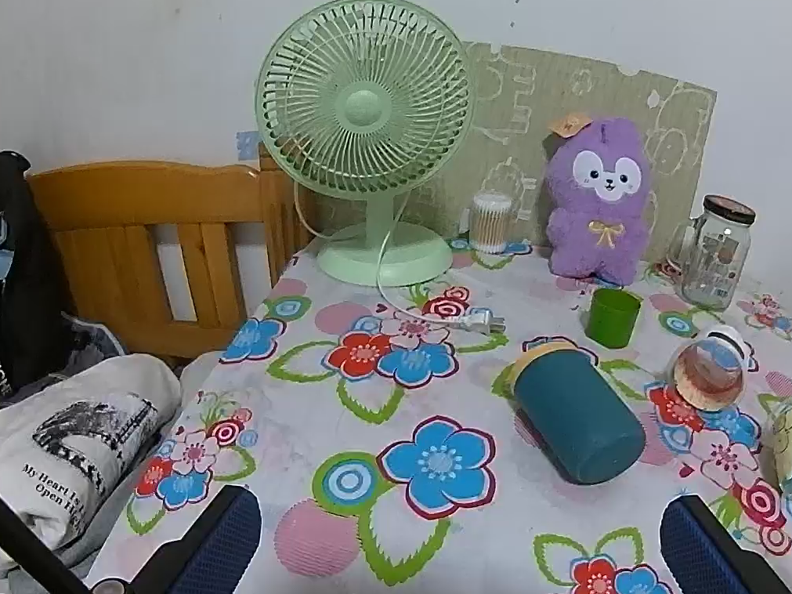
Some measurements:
Prompt: For the sentence 'the dark teal cup at (594, 437) is ___ than the plush toy', which word would give a wrong statement, bigger or smaller?
Response: Bigger.

Prompt: If the plush toy were nudged toward the picture's centre line, which way would it travel, left or right?
Response: Left.

Prompt: Suppose both were swapped for identical balls at the same spots. Which ball would appear larger, the dark teal cup at (594, 437) or the small green cup at (611, 317)?
Response: The dark teal cup.

